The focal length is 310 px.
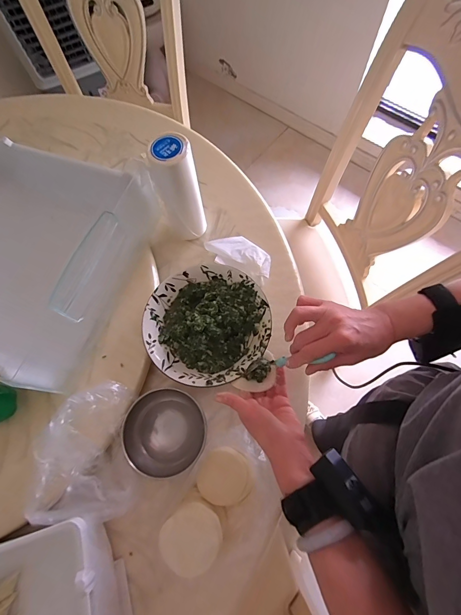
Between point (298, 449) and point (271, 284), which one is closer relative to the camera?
point (298, 449)

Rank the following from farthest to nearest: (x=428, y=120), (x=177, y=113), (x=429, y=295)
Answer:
1. (x=177, y=113)
2. (x=428, y=120)
3. (x=429, y=295)

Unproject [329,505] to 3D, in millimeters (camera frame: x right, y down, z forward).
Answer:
(101, 203, 320)

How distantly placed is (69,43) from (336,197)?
1.25 meters

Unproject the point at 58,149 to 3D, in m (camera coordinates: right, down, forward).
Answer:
(-0.403, -0.369, 0.731)

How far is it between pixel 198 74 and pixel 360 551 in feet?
6.38

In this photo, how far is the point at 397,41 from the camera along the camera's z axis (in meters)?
0.56

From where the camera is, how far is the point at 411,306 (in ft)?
1.21

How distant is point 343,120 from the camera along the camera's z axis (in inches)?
53.18

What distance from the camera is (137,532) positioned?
468mm

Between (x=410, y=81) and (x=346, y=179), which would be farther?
(x=346, y=179)

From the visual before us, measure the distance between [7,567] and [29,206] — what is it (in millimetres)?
613

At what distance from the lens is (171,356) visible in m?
0.52

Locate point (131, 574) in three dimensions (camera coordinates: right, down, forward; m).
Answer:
(-0.141, 0.382, 0.446)

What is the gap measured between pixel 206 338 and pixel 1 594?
1.476 feet

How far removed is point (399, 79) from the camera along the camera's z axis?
119.5 centimetres

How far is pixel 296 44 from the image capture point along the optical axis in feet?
4.10

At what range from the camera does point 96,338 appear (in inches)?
20.74

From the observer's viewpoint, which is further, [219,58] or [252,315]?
[219,58]

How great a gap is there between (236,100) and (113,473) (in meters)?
1.73

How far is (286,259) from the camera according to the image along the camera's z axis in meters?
0.61

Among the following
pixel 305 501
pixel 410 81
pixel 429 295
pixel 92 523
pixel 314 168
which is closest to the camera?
pixel 305 501

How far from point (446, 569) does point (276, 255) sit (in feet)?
1.63
